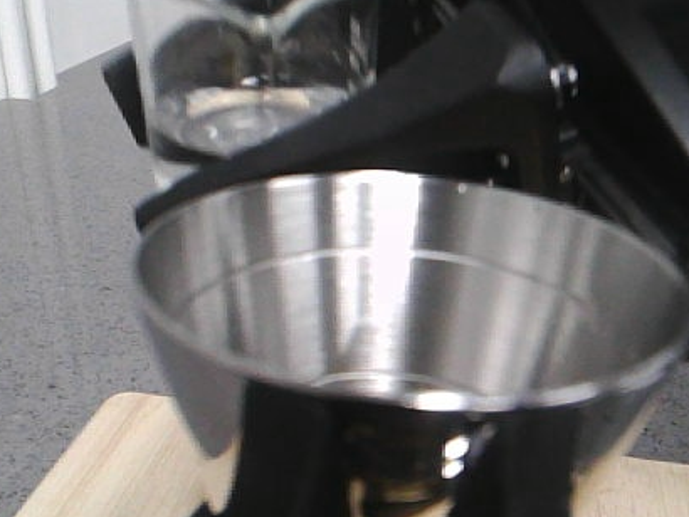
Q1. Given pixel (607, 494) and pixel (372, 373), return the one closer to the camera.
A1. Pixel (372, 373).

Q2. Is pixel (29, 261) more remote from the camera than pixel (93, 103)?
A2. No.

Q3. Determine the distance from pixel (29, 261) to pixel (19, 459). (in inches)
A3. 7.1 in.

